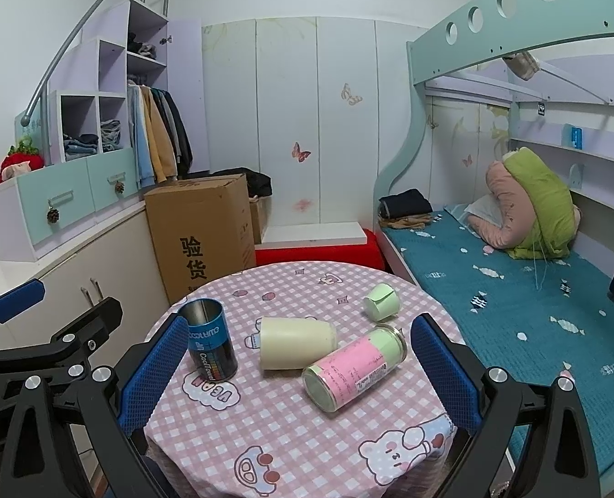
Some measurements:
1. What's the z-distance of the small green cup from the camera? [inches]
18.0 in
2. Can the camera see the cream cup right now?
Yep
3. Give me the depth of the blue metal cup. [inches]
13.0 in
